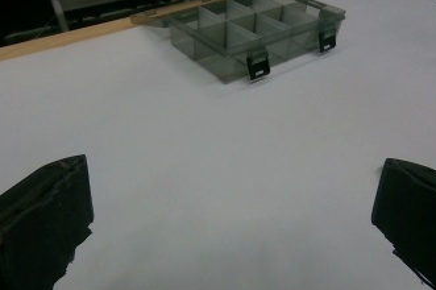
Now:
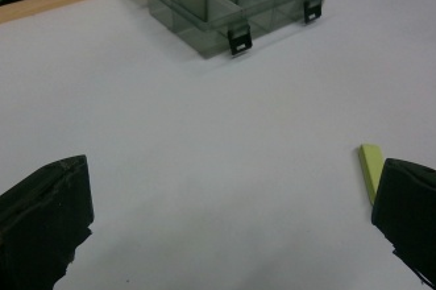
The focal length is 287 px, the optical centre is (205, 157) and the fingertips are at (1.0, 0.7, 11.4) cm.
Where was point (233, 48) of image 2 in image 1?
[252, 73]
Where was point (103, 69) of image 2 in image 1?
[126, 92]
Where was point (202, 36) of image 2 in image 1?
[222, 63]
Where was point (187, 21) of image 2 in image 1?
[209, 48]
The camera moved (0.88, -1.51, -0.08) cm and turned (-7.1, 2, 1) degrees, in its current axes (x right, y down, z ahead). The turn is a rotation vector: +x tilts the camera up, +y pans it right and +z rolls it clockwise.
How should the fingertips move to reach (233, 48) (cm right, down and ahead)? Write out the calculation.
Match in image 1: (252, 73)
Lens distortion: small
With the camera's turn undone = (252, 73) rotated by (7.1, -2, -1) degrees = (242, 33)
Parallax in y = 33 - 48 = -15 px
Pixels from centre = 33 - 157 = -124 px
Depth = (focal length * move down - pixels from centre * move ahead) / parallax = (287 * (-1.51) - (-124) * (-0.08)) / (-15) = (-433.37 - 9.92) / (-15) = -443.29 / (-15) = 29.6 cm
Right of the camera = (x - centre x) * depth / focal length = (233 - 205) * 29.6 / 287 = 2.9 cm
Down from the camera = (y - centre y) * depth / focal length = (48 - 157) * 29.6 / 287 = -11.2 cm
From the fingertips = (right, down, depth) - fingertips = (2.9, -11.2, 29.6) - (1.0, 0.7, 11.4) = (1.9, -11.9, 18.2) cm
Between the fingers? no
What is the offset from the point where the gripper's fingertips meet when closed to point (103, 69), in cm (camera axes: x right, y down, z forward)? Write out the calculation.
Match in image 1: (126, 92)
Lens distortion: small
With the camera's turn undone = (126, 92) rotated by (7.1, -2, -1) degrees = (110, 54)
Parallax in y = 54 - 69 = -15 px
Pixels from centre = 54 - 157 = -103 px
Depth = (focal length * move down - pixels from centre * move ahead) / parallax = (287 * (-1.51) - (-103) * (-0.08)) / (-15) = (-433.37 - 8.24) / (-15) = -441.61 / (-15) = 29.4 cm
Right of the camera = (x - centre x) * depth / focal length = (103 - 205) * 29.4 / 287 = -10.4 cm
Down from the camera = (y - centre y) * depth / focal length = (69 - 157) * 29.4 / 287 = -9.0 cm
From the fingertips = (right, down, depth) - fingertips = (-10.4, -9.0, 29.4) - (1.0, 0.7, 11.4) = (-11.4, -9.7, 18.0) cm
Between the fingers? no
